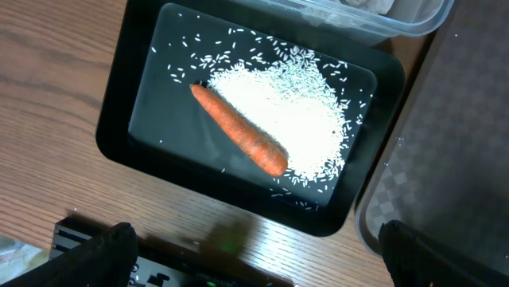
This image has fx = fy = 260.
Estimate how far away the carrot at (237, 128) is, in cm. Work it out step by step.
True size ≈ 13.6 cm
Opposite edges: (191, 87), (284, 171)
Size in pixels = √((284 − 191)² + (171 − 87)²) = 125 px
Distance = focal length × true size / size in pixels = 260 × 13.6 / 125 = 28.3 cm
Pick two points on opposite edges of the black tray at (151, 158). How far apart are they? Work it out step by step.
True size ≈ 27.8 cm
Opposite edges: (115, 57), (376, 154)
Size in pixels = √((376 − 115)² + (154 − 57)²) = 278 px
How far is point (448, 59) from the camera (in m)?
0.258
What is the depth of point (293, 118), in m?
0.282
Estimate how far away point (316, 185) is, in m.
0.291
